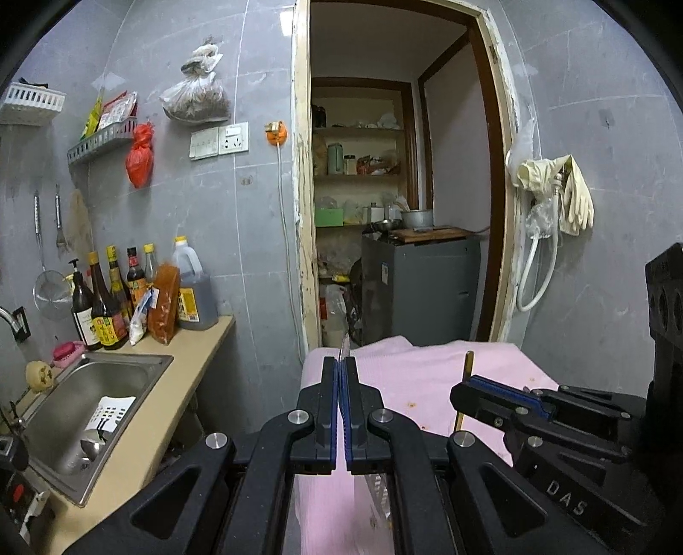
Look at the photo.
**Range to the surface at (526,321)? Measure in centimeters.**
Looks like 83.5 centimetres.

**Could you estimate how far the surface at (258,320) is from the camera? Measure in centimeters.**
The depth is 74.6 centimetres.

**What depth would a depth sensor at the camera report for the surface at (319,130)? Measure in centimeters.**
165.3 centimetres from the camera.

**The surface at (455,228) and the surface at (238,214): which one is nearer to the camera?**
The closer one is the surface at (238,214).

**From the camera, how far is the surface at (408,229)? Measure in centimeters.**
I'd estimate 131.2 centimetres.

**How far away does the surface at (135,151) sit from the point where this was shot? Measure in centimeters.**
47.1 centimetres or so.

**In the actual world, the surface at (238,214) is how far from the surface at (258,320)? Measure in centimeters.**
About 30.9 centimetres, straight-line.

